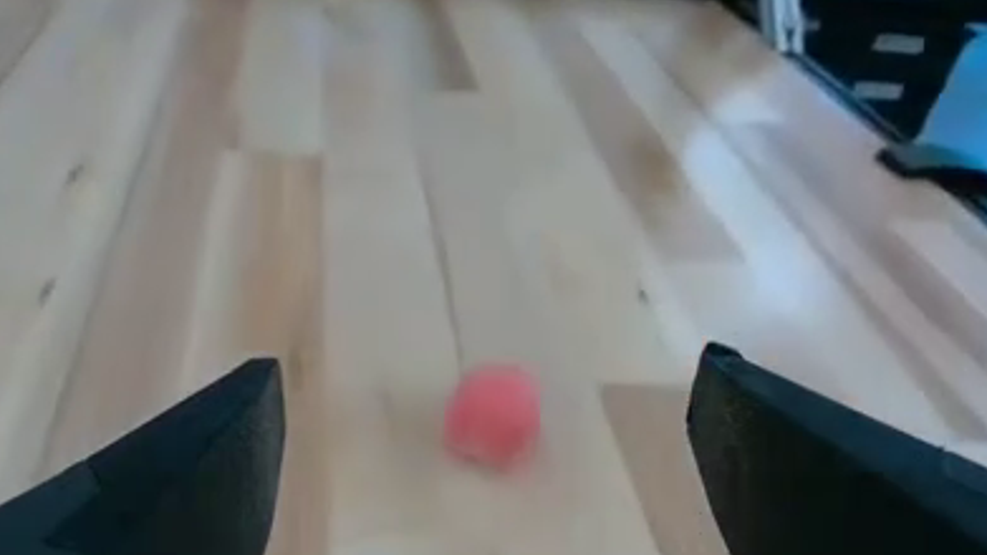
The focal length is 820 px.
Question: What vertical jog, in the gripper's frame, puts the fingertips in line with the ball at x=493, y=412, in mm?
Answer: Move the gripper 68mm down.

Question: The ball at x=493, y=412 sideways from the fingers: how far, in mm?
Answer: Best guess: 14mm to the right.

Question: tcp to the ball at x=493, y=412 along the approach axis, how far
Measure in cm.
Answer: Roughly 10.6cm.

